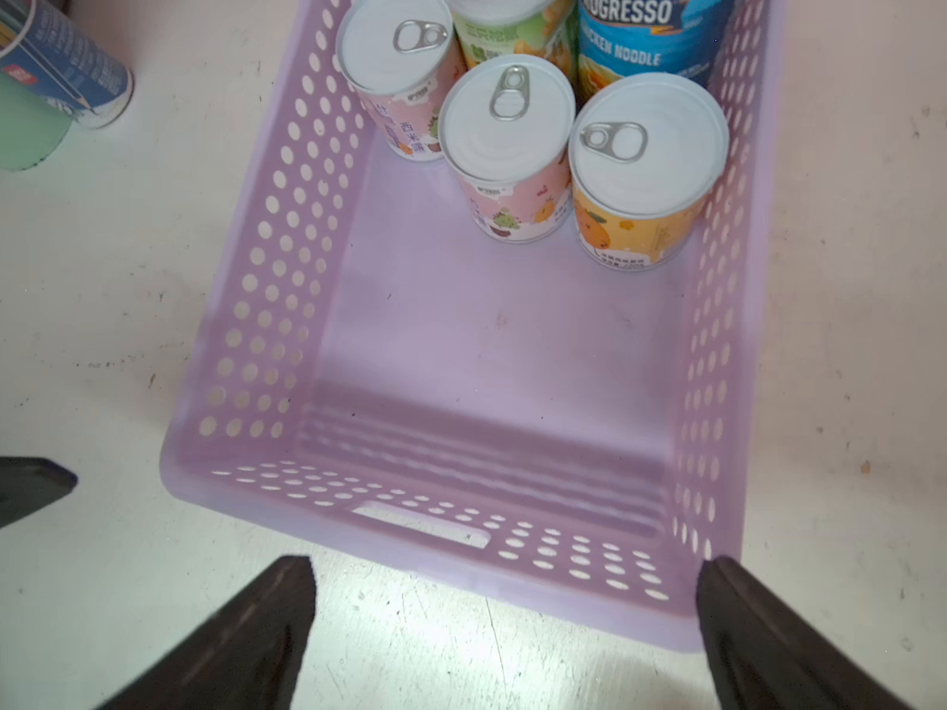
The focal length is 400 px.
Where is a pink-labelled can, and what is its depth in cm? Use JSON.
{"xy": [509, 105], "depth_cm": 22.1}
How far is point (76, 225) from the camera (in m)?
0.345
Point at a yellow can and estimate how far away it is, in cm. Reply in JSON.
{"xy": [651, 129], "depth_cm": 20.4}
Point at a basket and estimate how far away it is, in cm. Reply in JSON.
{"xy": [470, 407], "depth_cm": 25.2}
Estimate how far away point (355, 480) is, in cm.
23.7
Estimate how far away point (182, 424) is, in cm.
19.3
